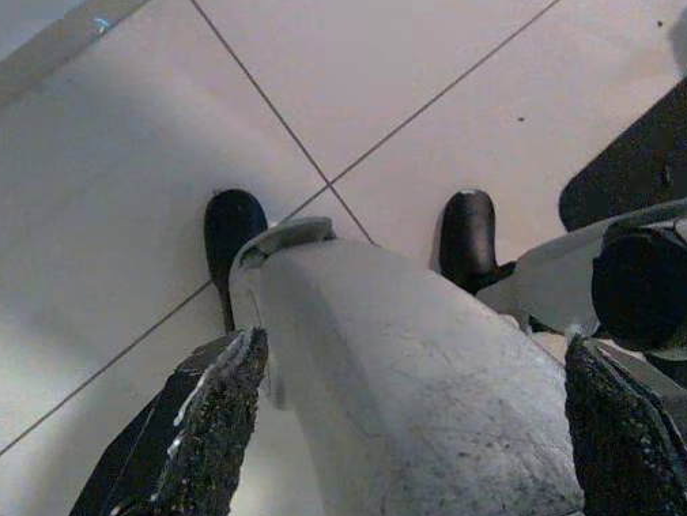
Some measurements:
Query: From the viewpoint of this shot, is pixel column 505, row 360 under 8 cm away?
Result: no
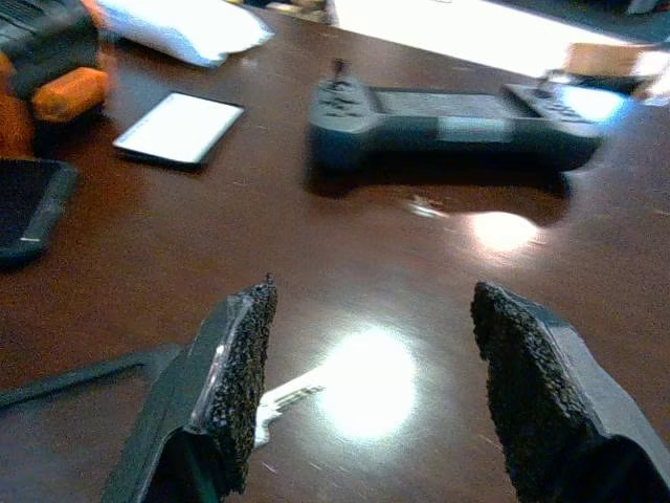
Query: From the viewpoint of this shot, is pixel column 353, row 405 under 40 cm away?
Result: yes
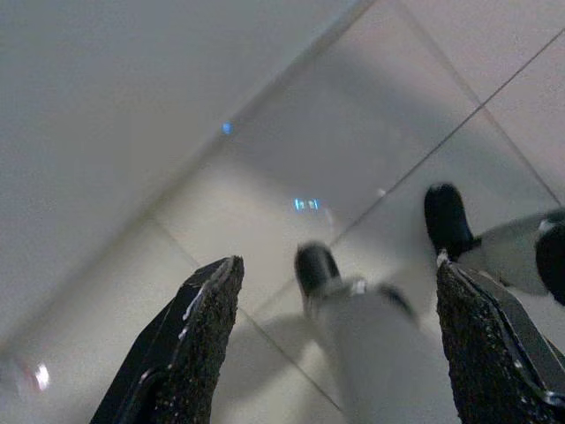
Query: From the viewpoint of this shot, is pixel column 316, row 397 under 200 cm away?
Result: yes
